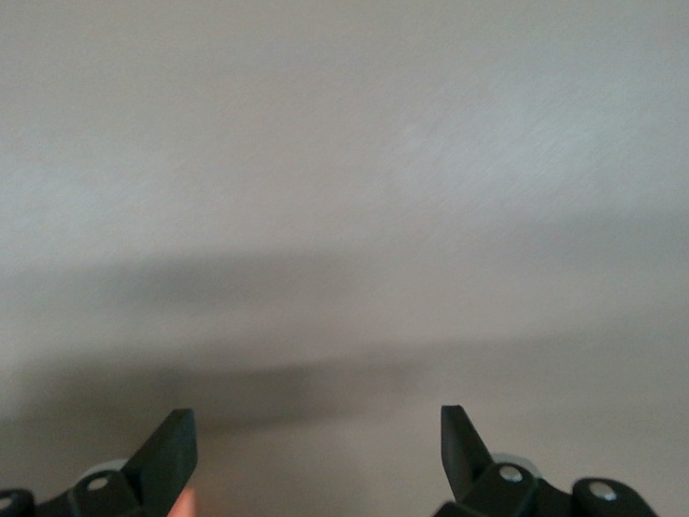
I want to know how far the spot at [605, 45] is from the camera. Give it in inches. 9.1 in
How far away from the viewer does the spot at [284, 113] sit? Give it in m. 0.238 m
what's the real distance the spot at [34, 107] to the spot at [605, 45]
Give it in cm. 32.8 cm
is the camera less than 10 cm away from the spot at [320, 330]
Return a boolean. false
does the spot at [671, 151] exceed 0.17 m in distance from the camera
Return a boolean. true
